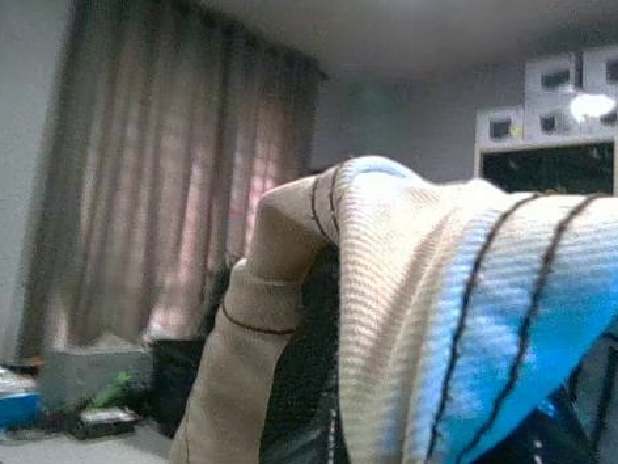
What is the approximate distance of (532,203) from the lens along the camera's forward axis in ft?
0.20

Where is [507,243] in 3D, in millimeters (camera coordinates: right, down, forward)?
(22, 1, 59)

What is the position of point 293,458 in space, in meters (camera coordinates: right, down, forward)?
(-0.002, 0.027, 0.064)

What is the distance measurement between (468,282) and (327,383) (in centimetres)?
2.1

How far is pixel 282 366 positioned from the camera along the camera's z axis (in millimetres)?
73

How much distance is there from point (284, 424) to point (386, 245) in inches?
1.01

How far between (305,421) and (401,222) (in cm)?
2.8

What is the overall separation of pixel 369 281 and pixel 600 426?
4.9 centimetres

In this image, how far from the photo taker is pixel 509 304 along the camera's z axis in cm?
5.7

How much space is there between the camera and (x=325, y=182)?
3.47 inches

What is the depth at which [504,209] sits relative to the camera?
6.2cm

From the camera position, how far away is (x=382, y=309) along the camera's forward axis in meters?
0.06

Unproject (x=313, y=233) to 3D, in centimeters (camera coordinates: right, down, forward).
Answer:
(0.1, 0.0, 9.3)

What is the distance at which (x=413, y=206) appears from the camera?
0.237ft

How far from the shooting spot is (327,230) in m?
0.09

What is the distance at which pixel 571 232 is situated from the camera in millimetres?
56
